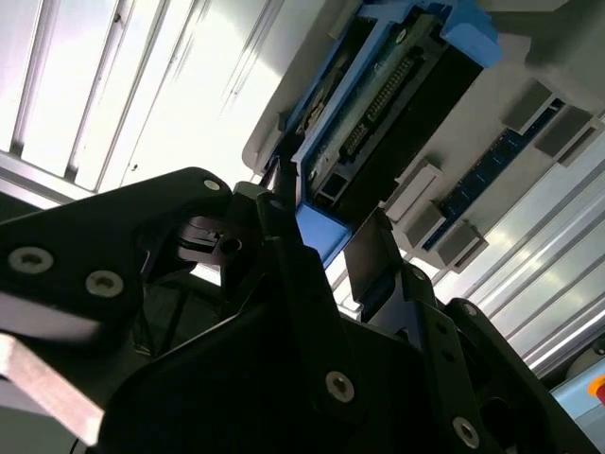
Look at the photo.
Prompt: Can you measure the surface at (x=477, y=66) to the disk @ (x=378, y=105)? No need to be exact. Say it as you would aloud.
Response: three centimetres

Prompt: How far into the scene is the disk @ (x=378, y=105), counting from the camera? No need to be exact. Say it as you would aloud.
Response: twelve centimetres

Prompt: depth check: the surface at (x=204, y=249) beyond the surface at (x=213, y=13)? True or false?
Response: false

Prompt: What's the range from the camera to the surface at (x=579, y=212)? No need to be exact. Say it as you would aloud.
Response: thirty-two centimetres

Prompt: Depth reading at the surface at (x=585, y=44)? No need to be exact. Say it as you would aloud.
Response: twelve centimetres

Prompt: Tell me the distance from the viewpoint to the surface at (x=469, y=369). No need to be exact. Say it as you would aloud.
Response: ten centimetres

